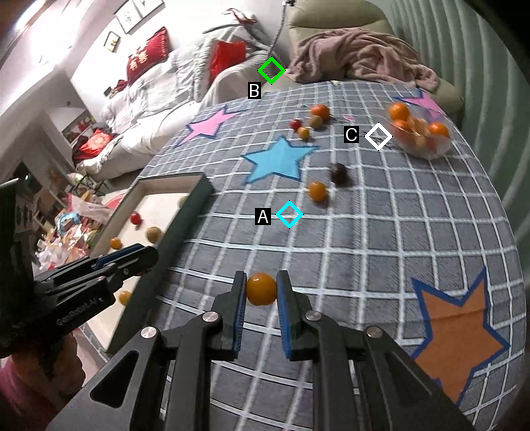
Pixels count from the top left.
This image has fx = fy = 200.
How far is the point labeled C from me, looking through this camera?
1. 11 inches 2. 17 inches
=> 1.
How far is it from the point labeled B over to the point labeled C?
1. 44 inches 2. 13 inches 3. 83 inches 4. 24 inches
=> 1.
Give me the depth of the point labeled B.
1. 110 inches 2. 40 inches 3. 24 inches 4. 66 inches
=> 2.
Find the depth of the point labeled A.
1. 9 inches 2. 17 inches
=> 1.
